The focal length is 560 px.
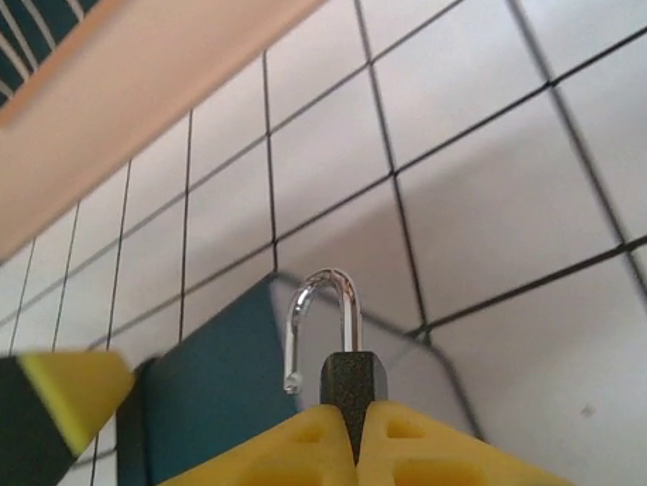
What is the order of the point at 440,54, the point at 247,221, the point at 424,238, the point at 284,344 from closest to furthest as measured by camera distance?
1. the point at 284,344
2. the point at 424,238
3. the point at 440,54
4. the point at 247,221

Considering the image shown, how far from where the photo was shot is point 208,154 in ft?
1.604

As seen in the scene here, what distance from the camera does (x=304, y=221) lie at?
37.2cm

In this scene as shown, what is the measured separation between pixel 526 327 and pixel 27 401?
0.195m

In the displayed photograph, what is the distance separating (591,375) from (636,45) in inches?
6.24

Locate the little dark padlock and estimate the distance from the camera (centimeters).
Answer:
(352, 379), 9.4 centimeters

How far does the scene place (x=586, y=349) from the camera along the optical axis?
22.6 cm

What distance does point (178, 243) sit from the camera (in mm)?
466

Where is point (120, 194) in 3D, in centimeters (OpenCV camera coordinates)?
(-20.8, -5.0, 57.8)

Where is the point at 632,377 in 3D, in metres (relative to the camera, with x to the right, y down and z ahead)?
(0.119, 0.052, 0.211)

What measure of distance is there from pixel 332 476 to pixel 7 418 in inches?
5.11

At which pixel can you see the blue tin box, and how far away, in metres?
(216,404), 0.169 metres

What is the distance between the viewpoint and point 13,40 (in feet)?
1.665

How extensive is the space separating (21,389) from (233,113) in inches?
14.03

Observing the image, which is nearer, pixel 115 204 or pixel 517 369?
pixel 517 369

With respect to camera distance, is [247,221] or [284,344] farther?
[247,221]

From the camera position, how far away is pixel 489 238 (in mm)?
275

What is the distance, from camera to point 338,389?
0.094 m

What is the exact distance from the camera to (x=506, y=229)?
0.270m
